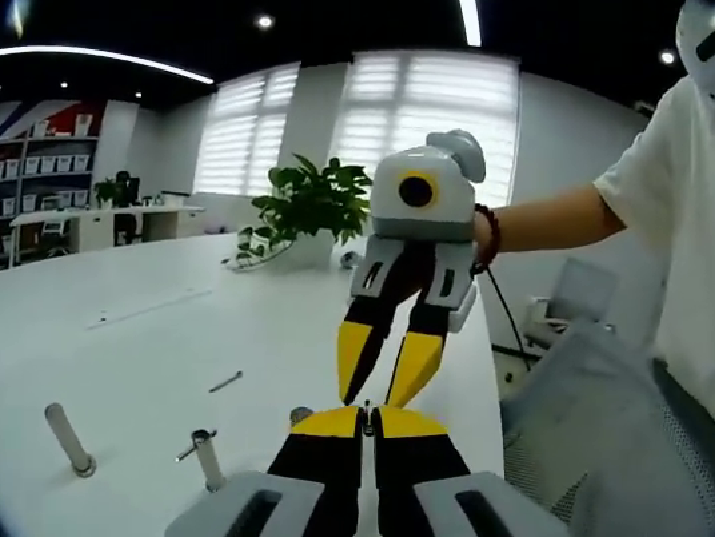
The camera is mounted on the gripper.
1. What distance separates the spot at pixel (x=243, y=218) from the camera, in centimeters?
approx. 331 centimeters
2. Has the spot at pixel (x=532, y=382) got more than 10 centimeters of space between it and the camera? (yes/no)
yes
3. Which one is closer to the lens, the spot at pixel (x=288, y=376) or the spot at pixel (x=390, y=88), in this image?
the spot at pixel (x=288, y=376)
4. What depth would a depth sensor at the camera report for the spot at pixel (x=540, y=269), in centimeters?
approx. 203 centimeters
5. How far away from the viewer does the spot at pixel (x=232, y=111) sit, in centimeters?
approx. 337 centimeters
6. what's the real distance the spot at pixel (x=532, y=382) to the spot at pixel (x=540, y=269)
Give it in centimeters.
approx. 218 centimeters
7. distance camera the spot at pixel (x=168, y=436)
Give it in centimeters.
approx. 18 centimeters
